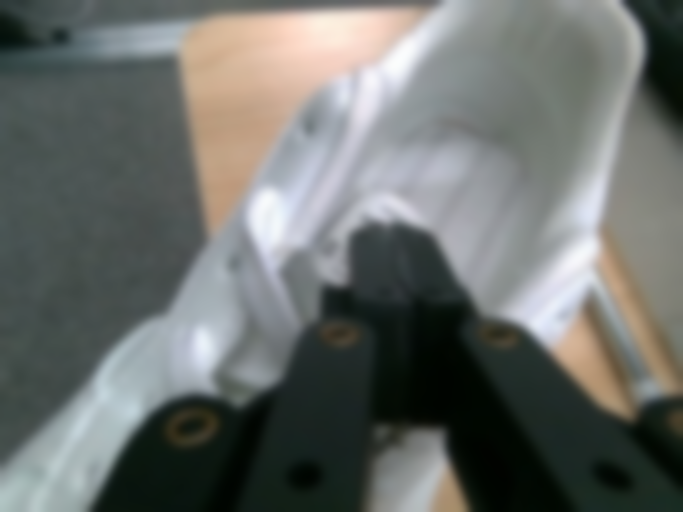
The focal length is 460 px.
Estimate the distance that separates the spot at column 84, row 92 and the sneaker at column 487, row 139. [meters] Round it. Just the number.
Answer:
1.00
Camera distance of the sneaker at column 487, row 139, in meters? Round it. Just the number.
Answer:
0.18
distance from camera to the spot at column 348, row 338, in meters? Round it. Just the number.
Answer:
0.08
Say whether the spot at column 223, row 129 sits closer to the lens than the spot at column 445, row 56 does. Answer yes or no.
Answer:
No
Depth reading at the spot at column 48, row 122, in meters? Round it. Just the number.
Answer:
0.91
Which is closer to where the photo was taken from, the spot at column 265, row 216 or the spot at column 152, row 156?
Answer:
spot at column 265, row 216
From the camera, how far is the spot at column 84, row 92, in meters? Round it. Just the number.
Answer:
0.94
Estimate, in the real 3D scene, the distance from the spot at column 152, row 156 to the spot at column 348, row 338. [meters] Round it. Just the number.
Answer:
0.94
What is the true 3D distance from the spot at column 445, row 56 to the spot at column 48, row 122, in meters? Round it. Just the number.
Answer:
0.98
